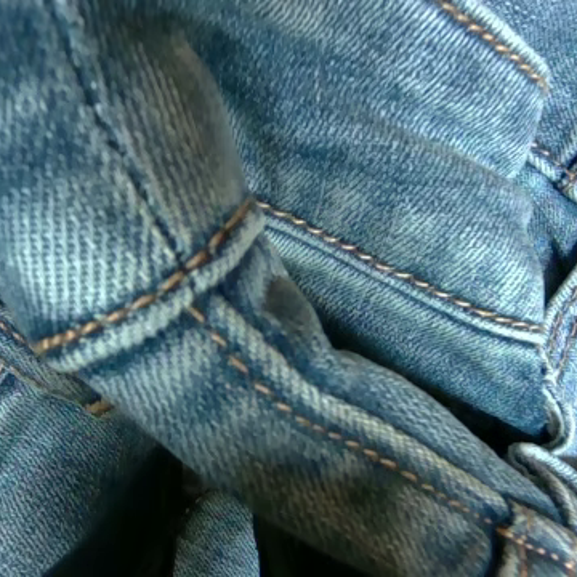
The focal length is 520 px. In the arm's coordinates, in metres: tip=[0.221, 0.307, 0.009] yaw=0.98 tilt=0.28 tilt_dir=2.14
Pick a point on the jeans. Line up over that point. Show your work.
Jeans: at (306, 241)
Going straight down, the gripper lands at: (216, 474)
Offset right in the picture ≈ 0.018 m
Offset up in the picture ≈ 0.042 m
Picture right, in the arm's axes = (cos(yaw), sin(yaw)) = (cos(0.98), sin(0.98)) = (0.557, 0.830)
Picture up, in the arm's axes = (-sin(yaw), cos(yaw)) = (-0.830, 0.557)
Move = offset right × picture right + offset up × picture up = 0.018 × (0.557, 0.830) + 0.042 × (-0.830, 0.557) = (-0.025, 0.038) m
Target = tip + move = (0.221, 0.307) + (-0.025, 0.038) = (0.196, 0.345) m
Distance to move = √((-0.025)² + 0.038²) = 0.045 m
Lined up to begin with (within 0.02 m)? 0.045 ≥ 0.02, so no
